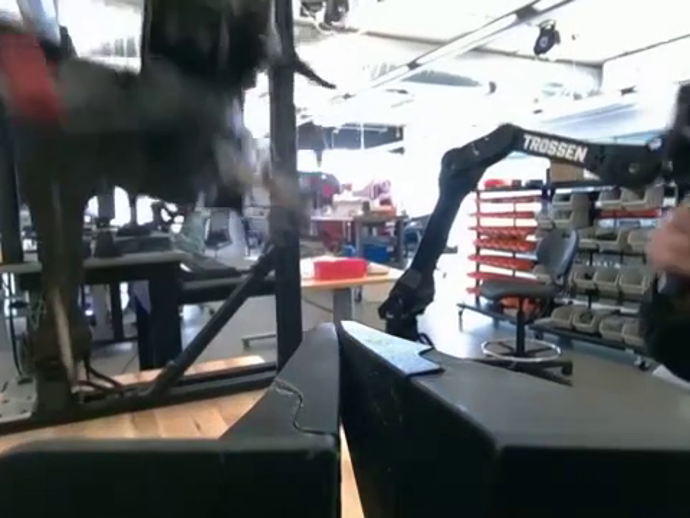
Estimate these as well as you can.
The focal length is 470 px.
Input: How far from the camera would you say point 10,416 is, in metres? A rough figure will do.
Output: 0.60 m
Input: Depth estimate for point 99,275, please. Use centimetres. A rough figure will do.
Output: 111 cm
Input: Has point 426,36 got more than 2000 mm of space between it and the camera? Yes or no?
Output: yes
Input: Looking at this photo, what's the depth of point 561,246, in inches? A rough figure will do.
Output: 124 in
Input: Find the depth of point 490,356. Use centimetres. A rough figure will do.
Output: 305 cm
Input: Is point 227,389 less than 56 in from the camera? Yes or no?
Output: yes
